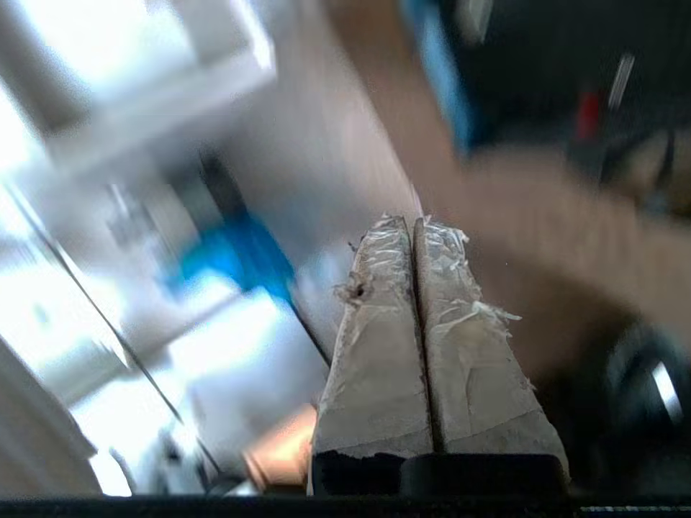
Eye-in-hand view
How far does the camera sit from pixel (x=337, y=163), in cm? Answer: 102 centimetres
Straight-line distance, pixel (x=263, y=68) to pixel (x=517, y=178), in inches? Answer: 17 inches
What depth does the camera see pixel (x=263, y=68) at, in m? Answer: 0.74 metres
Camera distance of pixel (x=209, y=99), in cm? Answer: 73 centimetres
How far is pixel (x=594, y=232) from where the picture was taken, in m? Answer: 0.52 metres
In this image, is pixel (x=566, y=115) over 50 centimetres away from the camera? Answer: No
